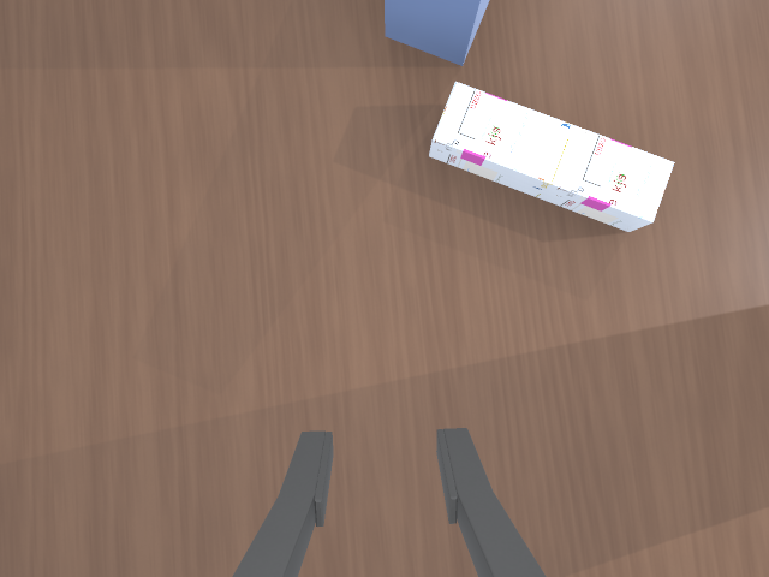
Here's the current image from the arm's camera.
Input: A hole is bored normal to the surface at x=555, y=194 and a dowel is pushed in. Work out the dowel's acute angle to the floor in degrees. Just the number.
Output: 0
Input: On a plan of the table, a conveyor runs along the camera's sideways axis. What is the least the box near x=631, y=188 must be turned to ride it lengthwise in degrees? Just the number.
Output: 22
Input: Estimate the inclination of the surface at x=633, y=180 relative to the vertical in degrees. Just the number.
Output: 90
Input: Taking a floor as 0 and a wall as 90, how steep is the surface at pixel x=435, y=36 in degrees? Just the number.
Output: 90
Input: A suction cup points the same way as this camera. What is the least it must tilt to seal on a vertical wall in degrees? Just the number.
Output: 85
